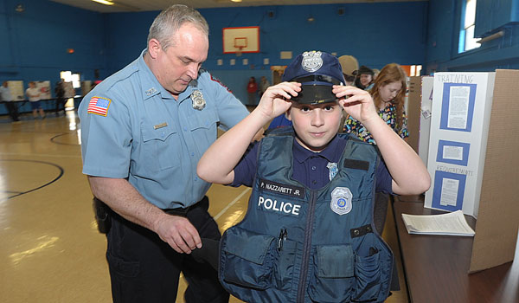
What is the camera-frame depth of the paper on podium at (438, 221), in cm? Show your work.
Edges: (403, 221), (468, 223)
Actual size parallel to the image plane ≈ 30.2 cm
Apparent size = sqrt((468 - 403)^2 + (223 - 221)^2) = 65 px
Focal length ≈ 360 px
Distance from the camera = focal length * actual size / apparent size = 360 * 30.2 / 65 = 167.3 cm
